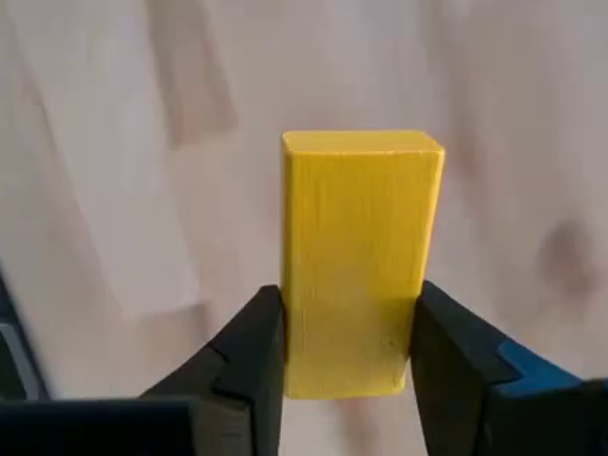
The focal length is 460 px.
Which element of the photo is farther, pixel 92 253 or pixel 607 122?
pixel 92 253

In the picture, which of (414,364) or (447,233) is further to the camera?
(447,233)

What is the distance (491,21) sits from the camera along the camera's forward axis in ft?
0.58

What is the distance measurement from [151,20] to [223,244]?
9.9cm

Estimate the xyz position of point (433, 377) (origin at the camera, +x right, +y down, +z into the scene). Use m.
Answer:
(0.021, 0.024, 0.074)

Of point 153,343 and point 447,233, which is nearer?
point 447,233

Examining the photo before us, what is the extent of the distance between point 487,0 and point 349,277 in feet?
0.47

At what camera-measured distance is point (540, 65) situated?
0.18 meters

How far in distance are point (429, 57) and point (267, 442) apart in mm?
159

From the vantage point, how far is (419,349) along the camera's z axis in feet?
0.26

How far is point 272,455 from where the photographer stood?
0.260 ft

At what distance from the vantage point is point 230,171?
198mm

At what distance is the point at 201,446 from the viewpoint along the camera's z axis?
0.135ft

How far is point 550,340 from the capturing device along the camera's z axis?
20.0 centimetres

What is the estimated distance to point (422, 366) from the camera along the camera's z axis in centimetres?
7.9

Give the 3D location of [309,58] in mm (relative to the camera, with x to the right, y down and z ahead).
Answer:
(2, -69, 186)

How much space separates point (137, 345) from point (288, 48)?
0.501 ft
